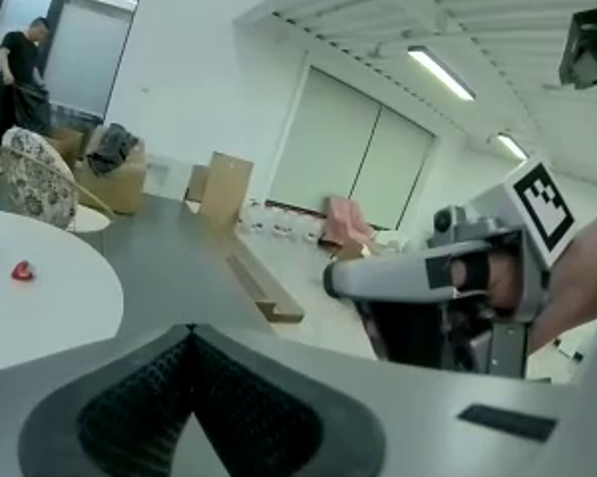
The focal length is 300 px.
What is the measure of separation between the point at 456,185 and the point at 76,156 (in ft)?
24.090

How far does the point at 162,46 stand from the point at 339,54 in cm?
255.0

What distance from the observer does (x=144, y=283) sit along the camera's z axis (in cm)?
163.0

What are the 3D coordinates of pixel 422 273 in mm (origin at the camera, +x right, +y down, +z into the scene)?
(73, 21, 188)

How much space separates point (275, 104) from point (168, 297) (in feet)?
10.106

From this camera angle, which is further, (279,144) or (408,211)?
(408,211)

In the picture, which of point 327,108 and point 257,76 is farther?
point 327,108

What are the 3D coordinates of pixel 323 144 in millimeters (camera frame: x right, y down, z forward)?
(417, -1398, 4555)

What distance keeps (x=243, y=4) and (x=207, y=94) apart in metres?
1.213

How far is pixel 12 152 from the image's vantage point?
63.1 cm

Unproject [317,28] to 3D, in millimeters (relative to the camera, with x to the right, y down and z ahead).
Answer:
(408, -2602, 3397)

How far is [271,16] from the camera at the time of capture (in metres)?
3.253

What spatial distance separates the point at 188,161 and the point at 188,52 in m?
1.350

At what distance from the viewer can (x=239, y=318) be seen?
1.779 meters

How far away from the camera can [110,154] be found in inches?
82.56

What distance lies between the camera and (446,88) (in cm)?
419.9

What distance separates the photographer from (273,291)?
8.600ft

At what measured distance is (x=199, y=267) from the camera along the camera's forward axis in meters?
2.182

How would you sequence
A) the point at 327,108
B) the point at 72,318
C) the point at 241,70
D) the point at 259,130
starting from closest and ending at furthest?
the point at 72,318, the point at 241,70, the point at 259,130, the point at 327,108

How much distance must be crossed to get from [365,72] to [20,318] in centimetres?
507.8

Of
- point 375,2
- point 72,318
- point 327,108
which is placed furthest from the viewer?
point 327,108

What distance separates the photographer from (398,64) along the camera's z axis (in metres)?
3.915

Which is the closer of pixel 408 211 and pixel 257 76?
pixel 257 76
